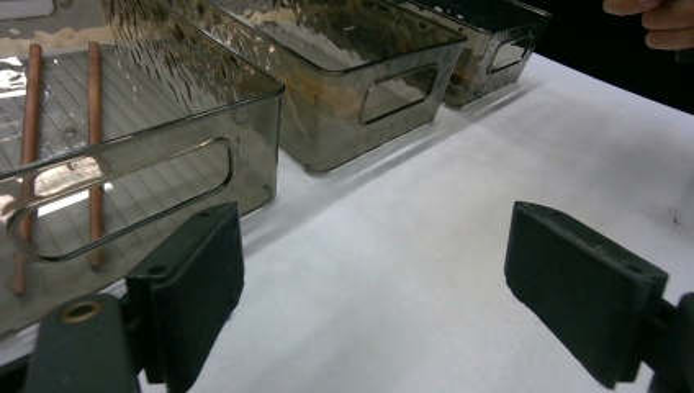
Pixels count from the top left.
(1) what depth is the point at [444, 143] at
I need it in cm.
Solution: 30.8 cm
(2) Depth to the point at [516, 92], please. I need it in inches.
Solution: 16.2 in
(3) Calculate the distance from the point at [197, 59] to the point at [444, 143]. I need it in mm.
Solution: 202 mm
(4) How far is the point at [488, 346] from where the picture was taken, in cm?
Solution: 17.6 cm
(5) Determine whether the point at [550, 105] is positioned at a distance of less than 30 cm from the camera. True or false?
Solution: False
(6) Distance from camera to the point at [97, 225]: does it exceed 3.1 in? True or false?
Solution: True
